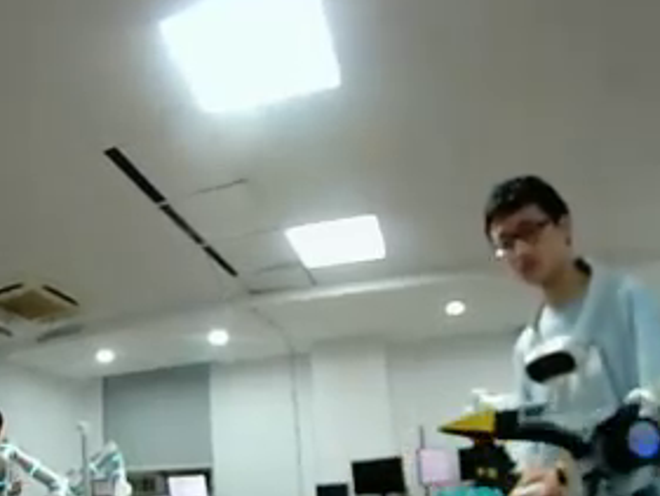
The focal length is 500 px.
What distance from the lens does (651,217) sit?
3.139m

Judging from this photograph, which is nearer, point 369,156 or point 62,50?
point 62,50

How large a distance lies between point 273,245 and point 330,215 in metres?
0.534

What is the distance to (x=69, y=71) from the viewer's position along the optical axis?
5.888 ft

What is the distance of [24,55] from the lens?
1647mm

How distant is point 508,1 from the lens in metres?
1.673

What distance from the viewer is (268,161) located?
2587 mm

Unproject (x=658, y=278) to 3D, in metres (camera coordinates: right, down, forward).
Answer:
(2.919, 0.112, 3.790)

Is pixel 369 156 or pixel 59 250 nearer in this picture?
pixel 369 156

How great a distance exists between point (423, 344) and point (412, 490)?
152.4 centimetres

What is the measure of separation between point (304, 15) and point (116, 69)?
2.607ft

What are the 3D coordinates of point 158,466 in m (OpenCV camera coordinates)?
(-2.014, 2.349, 5.024)

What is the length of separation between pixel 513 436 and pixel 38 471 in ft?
8.838

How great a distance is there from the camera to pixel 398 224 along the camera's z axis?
3.295 m

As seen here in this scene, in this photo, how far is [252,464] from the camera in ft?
15.906

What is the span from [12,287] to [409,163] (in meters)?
3.099

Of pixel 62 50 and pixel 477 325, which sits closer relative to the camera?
pixel 62 50

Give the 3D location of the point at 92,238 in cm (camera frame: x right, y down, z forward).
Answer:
(-154.8, -14.2, 302.6)

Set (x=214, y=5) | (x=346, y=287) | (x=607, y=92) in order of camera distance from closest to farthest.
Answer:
(x=214, y=5) < (x=607, y=92) < (x=346, y=287)

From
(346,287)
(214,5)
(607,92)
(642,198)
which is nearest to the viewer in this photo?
(214,5)

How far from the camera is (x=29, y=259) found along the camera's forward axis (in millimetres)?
3096

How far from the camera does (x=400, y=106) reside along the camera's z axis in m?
2.267

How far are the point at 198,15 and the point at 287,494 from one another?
4.533 m
